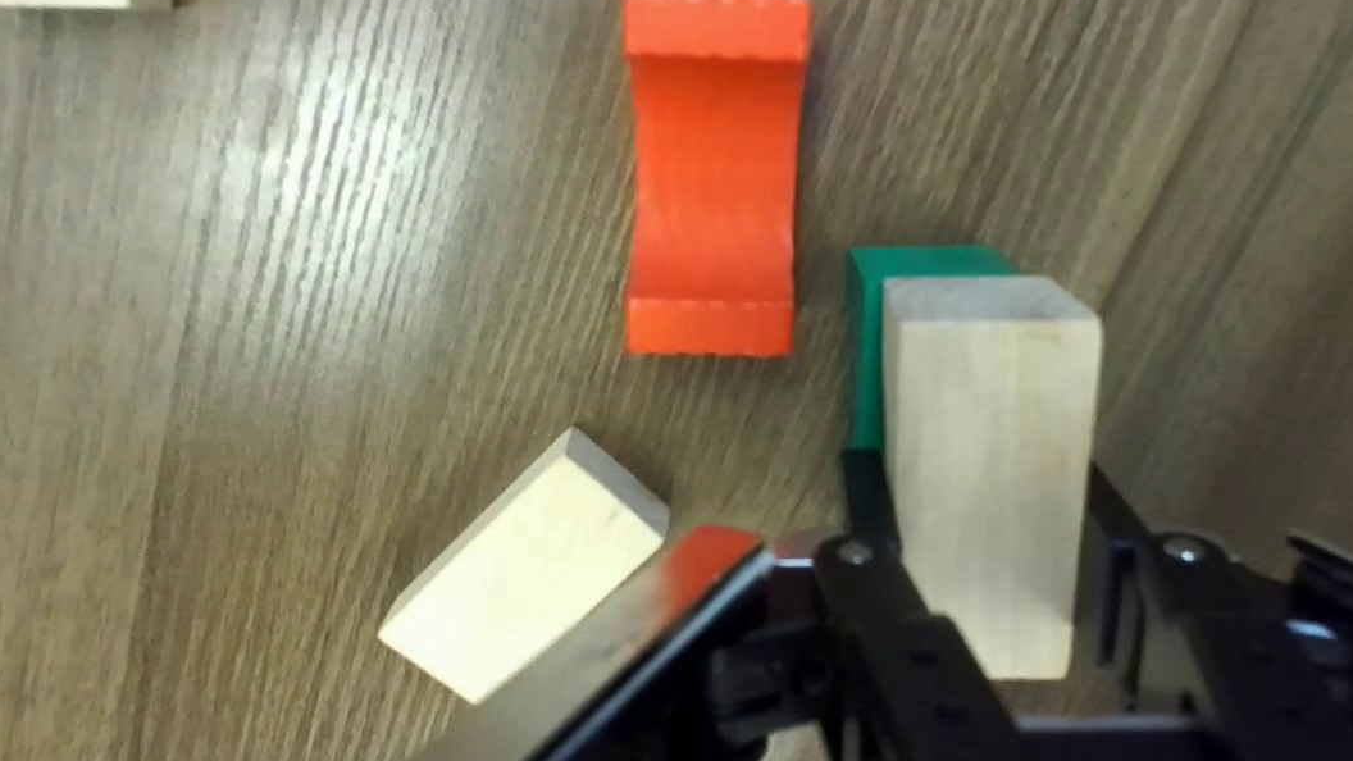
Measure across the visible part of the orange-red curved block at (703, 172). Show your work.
Real size ≈ 2.9 cm
Edge pixels: (637, 172), (795, 172)
Size in the image = 795 − 637 = 158 px
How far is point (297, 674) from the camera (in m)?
0.220
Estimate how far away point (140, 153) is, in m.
0.177
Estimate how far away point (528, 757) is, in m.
0.088
